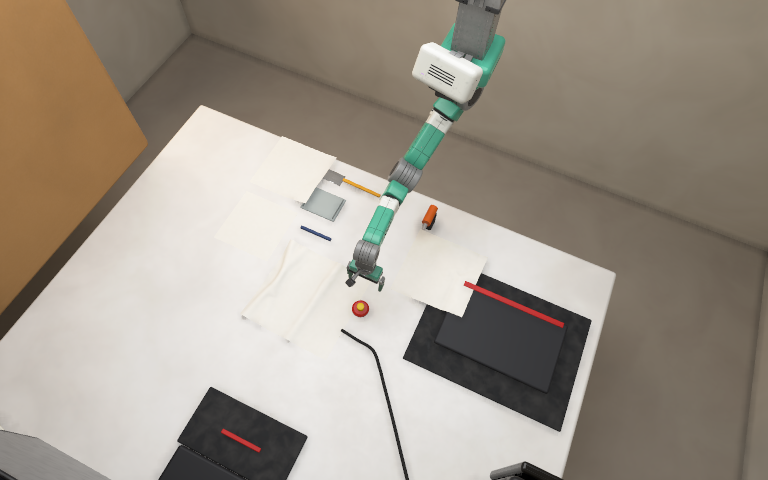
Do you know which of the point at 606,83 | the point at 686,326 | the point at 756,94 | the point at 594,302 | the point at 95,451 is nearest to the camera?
the point at 95,451

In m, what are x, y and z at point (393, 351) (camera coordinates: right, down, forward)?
(0.035, 0.411, 1.881)

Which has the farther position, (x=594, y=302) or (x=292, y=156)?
(x=292, y=156)

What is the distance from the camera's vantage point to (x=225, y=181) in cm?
220.0

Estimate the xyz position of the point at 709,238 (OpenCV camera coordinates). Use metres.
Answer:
(1.927, -0.009, 3.020)

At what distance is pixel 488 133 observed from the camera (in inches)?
125.59

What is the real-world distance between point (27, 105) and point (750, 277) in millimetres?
3537

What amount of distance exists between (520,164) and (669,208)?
90.8cm

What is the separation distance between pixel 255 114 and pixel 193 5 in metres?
0.865

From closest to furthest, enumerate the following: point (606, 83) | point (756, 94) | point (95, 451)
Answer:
point (95, 451) → point (756, 94) → point (606, 83)

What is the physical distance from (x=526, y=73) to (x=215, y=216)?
175.2 centimetres

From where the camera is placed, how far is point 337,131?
3290mm

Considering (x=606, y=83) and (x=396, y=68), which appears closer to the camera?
(x=606, y=83)

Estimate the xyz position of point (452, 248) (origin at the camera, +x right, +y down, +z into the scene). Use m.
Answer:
(0.280, 0.035, 2.084)

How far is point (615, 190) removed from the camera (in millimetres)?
3119

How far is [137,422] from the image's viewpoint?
5.688 ft

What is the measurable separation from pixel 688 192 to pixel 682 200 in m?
0.079

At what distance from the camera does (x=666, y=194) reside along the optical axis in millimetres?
2968

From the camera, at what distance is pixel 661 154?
9.029 feet

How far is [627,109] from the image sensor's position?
8.577 feet

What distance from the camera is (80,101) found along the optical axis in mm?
1827

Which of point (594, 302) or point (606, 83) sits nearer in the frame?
point (594, 302)

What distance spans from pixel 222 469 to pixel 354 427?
44.4 cm
